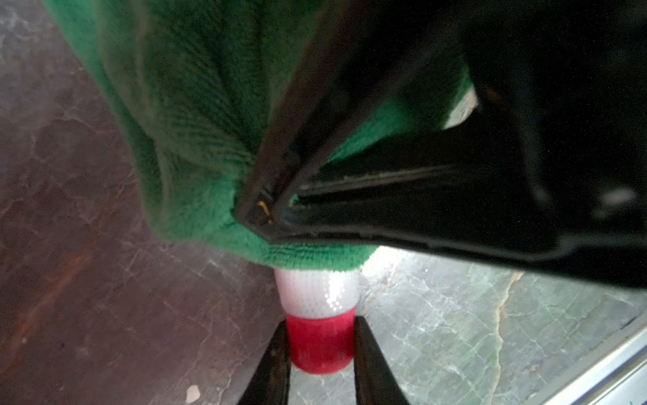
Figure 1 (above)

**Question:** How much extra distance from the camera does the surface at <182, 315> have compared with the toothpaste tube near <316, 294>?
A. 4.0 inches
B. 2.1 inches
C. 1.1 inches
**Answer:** C

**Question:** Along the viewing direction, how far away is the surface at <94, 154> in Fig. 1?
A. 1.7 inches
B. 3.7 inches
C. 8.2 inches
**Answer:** B

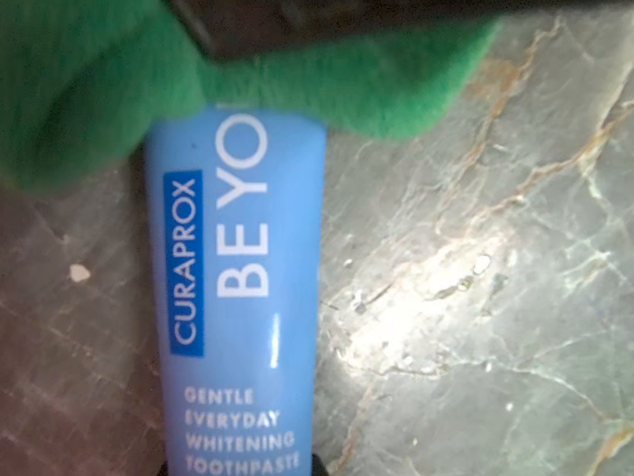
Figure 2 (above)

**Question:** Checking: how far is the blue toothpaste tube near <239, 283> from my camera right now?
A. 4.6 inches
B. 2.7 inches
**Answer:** B

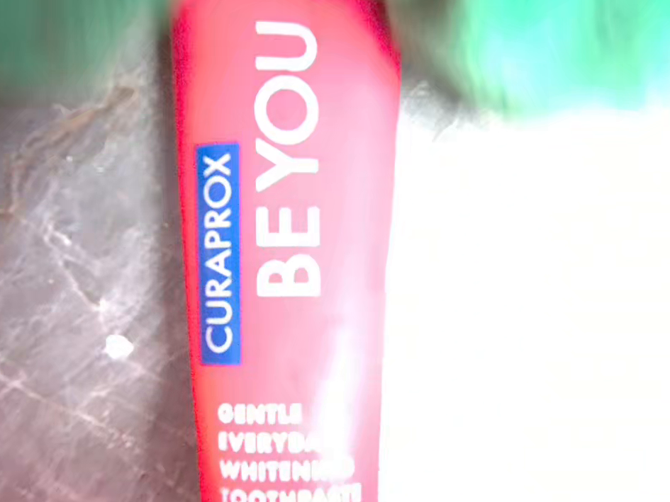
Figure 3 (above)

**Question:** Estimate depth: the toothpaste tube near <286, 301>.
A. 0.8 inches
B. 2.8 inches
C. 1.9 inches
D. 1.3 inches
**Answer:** B

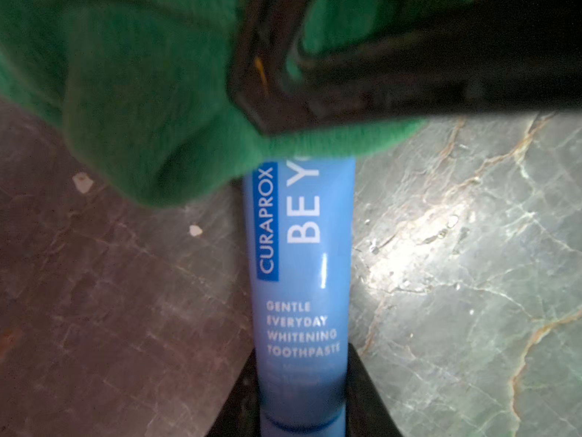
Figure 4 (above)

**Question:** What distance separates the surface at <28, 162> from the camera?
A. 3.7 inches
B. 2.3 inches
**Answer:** A

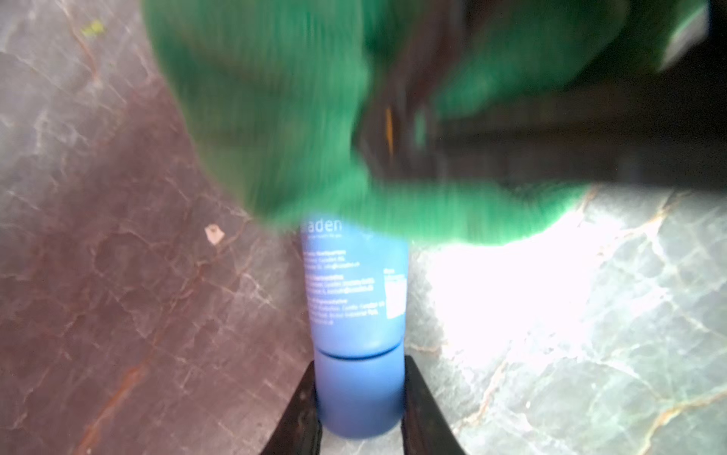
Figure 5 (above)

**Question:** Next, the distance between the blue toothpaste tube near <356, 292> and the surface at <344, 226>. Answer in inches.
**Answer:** 0.7 inches

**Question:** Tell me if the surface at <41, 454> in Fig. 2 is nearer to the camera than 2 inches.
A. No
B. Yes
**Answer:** A

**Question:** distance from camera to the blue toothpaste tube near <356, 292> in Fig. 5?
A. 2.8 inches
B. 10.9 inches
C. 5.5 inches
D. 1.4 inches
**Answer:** A

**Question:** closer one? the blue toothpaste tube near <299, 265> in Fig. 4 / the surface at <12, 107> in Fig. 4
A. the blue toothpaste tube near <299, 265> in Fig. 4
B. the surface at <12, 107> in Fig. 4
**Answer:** A

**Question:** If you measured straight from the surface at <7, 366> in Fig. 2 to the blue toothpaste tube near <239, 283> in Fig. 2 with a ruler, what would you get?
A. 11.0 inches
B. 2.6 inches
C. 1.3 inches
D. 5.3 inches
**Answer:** B

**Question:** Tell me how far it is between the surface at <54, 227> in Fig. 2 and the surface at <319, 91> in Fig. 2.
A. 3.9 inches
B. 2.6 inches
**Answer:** B

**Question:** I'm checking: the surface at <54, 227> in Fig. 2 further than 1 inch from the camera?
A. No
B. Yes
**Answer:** B

